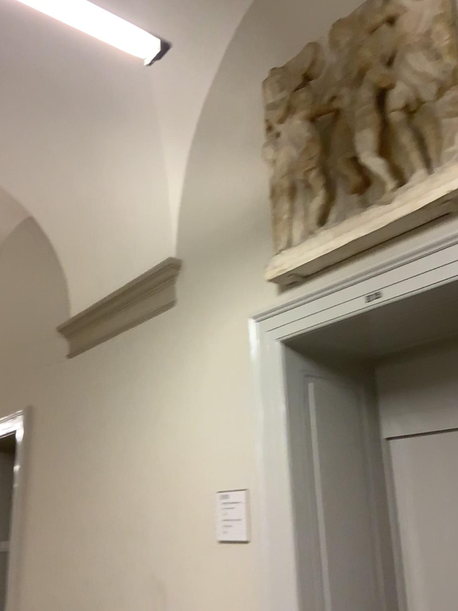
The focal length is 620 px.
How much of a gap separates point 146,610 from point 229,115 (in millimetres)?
2620

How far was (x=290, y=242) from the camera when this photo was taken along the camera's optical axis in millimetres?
2632

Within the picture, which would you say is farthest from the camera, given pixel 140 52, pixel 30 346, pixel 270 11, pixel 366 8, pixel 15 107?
pixel 30 346

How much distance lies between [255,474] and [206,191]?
159 cm

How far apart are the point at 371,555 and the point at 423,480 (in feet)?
1.31

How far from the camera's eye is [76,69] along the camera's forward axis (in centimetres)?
379

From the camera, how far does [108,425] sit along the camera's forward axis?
150 inches

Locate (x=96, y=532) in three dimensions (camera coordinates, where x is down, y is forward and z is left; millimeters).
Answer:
(1368, 3688, 797)

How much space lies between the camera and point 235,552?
2638mm

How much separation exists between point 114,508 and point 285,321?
1.74m

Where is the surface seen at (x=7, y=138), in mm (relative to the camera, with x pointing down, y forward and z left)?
(-1207, 4485, 1607)

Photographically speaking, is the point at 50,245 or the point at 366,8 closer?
the point at 366,8

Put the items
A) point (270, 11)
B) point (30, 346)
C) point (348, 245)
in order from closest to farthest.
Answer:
1. point (348, 245)
2. point (270, 11)
3. point (30, 346)

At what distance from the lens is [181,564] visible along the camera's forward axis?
116 inches

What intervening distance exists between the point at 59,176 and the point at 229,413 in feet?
7.87

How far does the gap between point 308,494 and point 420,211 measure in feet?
4.04

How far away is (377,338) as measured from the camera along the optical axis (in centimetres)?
264

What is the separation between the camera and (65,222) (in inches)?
178

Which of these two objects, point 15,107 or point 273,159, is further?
point 15,107

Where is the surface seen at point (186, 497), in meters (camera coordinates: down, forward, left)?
(0.94, 3.01, 0.21)

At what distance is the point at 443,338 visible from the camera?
106 inches

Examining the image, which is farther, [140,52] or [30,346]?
[30,346]

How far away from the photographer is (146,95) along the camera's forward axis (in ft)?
11.9
